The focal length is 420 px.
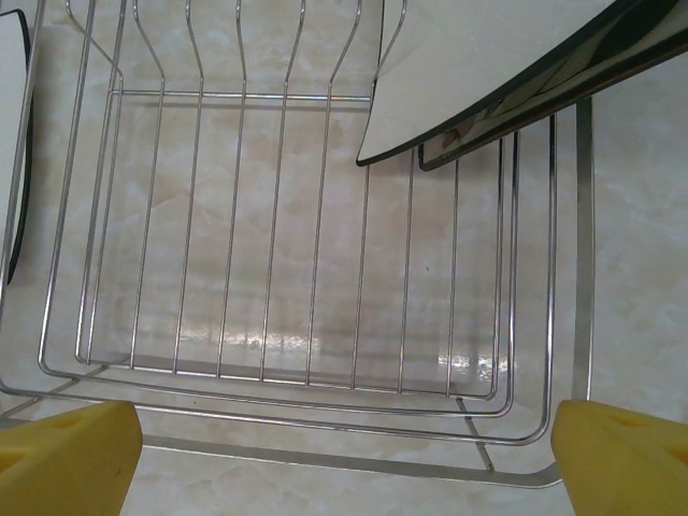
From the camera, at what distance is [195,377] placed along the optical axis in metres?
0.30

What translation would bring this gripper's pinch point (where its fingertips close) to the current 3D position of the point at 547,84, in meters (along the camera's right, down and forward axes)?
(0.085, -0.111, 0.084)

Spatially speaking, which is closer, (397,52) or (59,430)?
(59,430)

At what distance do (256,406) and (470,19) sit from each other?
0.27 m

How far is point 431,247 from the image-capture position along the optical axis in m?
0.30

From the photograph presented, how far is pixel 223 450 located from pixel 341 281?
5.68 inches

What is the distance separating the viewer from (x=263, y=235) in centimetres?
31.1

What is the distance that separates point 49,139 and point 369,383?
314mm

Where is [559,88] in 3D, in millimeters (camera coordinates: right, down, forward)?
(88, -71, 171)

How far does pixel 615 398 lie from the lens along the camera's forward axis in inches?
10.98

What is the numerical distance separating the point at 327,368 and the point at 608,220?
0.726 feet

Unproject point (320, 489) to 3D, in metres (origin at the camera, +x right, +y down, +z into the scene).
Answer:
(-0.016, 0.156, 0.288)

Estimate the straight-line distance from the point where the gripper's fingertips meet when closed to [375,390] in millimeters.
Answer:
205

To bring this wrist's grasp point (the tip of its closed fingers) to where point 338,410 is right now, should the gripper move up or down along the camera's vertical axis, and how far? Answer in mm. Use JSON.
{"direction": "down", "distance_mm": 66}

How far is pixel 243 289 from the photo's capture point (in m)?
0.31

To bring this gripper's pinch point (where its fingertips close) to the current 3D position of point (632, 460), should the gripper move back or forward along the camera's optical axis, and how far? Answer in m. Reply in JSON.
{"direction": "back", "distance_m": 0.023}

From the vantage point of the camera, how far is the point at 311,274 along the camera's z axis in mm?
305

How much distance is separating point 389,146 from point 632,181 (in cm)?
18.2

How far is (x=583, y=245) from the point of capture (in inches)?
7.46

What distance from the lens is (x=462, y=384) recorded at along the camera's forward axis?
288mm

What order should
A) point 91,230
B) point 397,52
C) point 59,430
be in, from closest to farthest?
point 59,430 < point 397,52 < point 91,230

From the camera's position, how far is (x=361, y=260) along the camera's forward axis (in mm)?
301

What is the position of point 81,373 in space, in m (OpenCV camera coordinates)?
(-0.196, 0.083, 0.311)

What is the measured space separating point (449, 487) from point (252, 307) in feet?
0.60

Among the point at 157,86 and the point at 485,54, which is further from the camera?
the point at 157,86

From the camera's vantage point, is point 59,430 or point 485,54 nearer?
point 59,430

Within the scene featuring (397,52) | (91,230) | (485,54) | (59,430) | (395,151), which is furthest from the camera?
(91,230)
